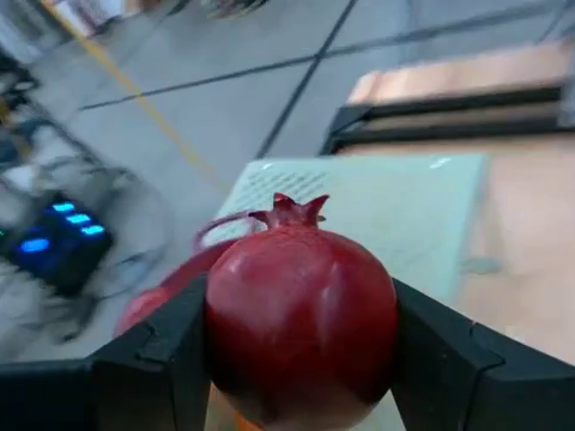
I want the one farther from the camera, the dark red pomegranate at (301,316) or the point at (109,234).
point at (109,234)
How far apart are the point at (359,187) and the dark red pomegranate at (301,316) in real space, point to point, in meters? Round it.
0.3
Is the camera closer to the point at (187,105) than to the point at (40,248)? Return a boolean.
False
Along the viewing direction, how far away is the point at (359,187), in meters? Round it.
0.3
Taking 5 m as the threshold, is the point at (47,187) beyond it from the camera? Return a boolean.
False
